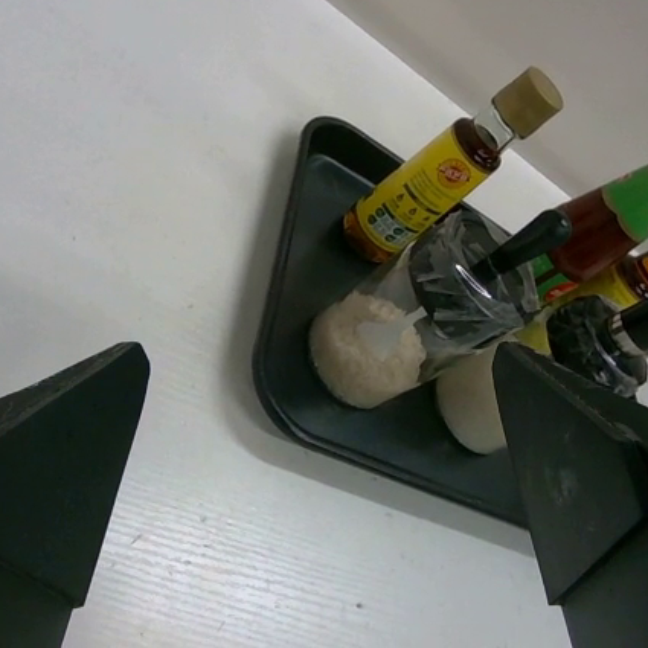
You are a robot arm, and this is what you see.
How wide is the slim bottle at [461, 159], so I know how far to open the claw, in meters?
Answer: Around 0.04 meters across.
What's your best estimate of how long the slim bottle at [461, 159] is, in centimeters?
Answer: That's around 15 centimeters.
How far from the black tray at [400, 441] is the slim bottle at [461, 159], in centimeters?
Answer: It comes to 16 centimeters.
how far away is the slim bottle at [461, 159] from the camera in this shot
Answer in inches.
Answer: The slim bottle at [461, 159] sits about 13 inches away.
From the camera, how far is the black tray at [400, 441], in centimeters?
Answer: The depth is 34 centimeters.
